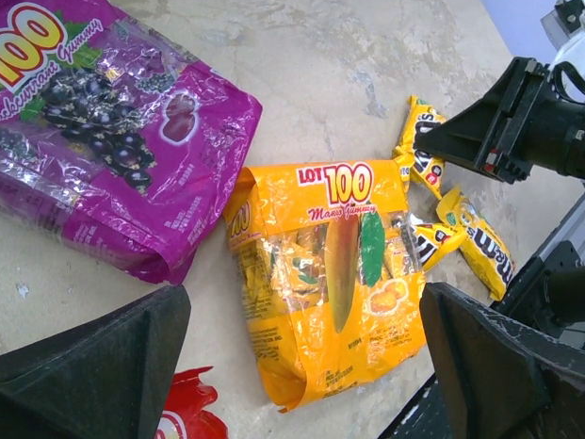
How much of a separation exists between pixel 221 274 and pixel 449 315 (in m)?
0.203

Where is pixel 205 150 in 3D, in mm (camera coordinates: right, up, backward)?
(-54, 44, -261)

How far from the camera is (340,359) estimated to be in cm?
26.5

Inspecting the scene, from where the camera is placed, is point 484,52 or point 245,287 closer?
point 245,287

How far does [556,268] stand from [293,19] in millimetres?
425

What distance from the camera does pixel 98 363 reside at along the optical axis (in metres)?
0.093

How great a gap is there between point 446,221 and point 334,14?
254 mm

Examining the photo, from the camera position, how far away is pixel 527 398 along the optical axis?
7.3cm

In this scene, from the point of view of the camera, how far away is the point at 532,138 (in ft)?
1.044

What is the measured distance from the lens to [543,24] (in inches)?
13.12

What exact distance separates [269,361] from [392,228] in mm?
133

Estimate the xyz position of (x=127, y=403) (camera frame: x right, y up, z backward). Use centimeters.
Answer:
(-4.2, -4.7, -10.6)

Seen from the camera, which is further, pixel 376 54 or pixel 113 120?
pixel 376 54

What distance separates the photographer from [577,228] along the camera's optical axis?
550mm

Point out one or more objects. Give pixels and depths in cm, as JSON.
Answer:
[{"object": "orange bag", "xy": [327, 268], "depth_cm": 26.7}]

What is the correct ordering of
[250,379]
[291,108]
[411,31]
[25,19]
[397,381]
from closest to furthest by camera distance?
[25,19] → [250,379] → [397,381] → [291,108] → [411,31]

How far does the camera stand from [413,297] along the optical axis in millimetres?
299

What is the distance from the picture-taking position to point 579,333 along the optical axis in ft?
1.462
